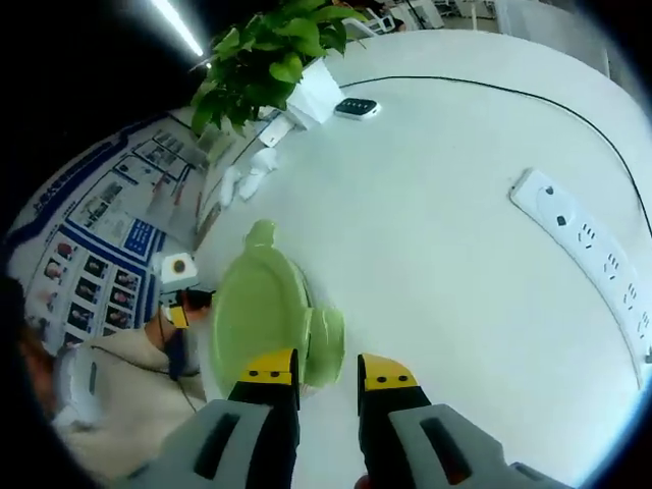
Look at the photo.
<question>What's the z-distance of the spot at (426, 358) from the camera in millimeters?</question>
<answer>152 mm</answer>
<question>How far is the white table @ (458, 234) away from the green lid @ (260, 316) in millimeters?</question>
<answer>196 mm</answer>
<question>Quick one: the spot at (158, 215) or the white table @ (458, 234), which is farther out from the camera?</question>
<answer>the spot at (158, 215)</answer>
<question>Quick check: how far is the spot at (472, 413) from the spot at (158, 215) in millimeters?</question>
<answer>2893 mm</answer>
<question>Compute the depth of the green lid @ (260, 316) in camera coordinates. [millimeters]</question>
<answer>178 mm</answer>
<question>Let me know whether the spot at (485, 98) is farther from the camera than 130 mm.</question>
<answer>yes</answer>
